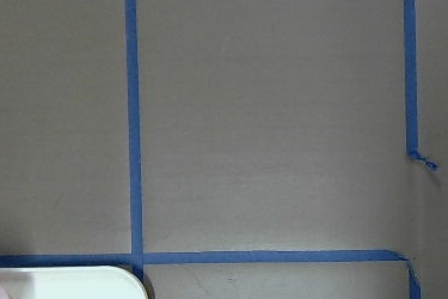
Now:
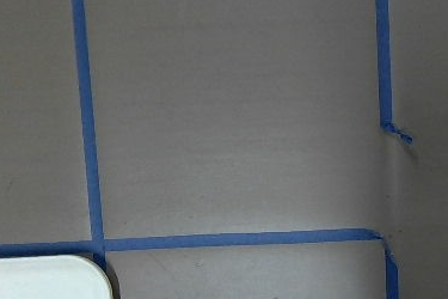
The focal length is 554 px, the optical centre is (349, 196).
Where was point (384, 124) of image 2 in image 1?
[410, 152]
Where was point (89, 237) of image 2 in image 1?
[129, 250]
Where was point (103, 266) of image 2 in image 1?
[141, 278]
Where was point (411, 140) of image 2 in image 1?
[435, 167]
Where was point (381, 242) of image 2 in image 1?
[405, 263]
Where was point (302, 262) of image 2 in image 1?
[329, 280]
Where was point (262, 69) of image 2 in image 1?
[298, 99]
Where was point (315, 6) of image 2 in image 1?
[349, 43]
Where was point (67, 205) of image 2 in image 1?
[111, 219]
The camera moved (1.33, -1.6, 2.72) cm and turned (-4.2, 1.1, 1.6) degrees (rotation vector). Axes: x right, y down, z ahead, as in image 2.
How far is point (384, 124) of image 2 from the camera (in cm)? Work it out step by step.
Same point in image 1: (410, 152)
Lens distortion: small
Corrected for the turn = (410, 152) rotated by (4.2, -1.1, -1.6) degrees = (398, 109)
Disparity in y = 109 - 124 = -15 px
Pixels from centre = 109 - 196 = -87 px
Depth = (focal length · move down - pixels from centre · move ahead) / disparity = (554 · (-1.6) - (-87) · 2.72) / (-15) = (-886.4 - (-236.64)) / (-15) = -649.76 / (-15) = 43.3 cm
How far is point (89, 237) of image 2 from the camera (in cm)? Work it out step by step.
Same point in image 1: (129, 250)
Lens distortion: small
Corrected for the turn = (129, 250) rotated by (4.2, -1.1, -1.6) degrees = (119, 216)
Disparity in x = 119 - 89 = 30 px
Pixels from centre = 119 - 349 = -230 px
Depth = (focal length · move right - pixels from centre · move ahead) / disparity = (554 · 1.33 - (-230) · 2.72) / 30 = (736.82 - (-625.6)) / 30 = 1362.42 / 30 = 45.4 cm
